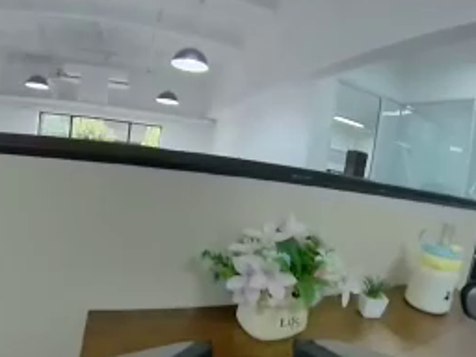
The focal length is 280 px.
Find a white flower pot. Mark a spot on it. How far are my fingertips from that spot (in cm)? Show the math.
Where the fingertips would meet: at (266, 336), depth ~ 11.0 cm
White flower pot: at (268, 322), depth ~ 43.4 cm
Ahead = object depth - fingertip depth = 43.4 - 11.0 = 32.4 cm
Right of the fingertips ~ 2.7 cm
Down from the fingertips ~ 13.3 cm
Distance = sqrt(ahead**2 + right**2 + down**2) = sqrt(32.4**2 + 2.7**2 + 13.3**2) = 35.1 cm
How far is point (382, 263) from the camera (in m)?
0.694
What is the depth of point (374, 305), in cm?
53.9
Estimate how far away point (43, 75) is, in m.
4.535
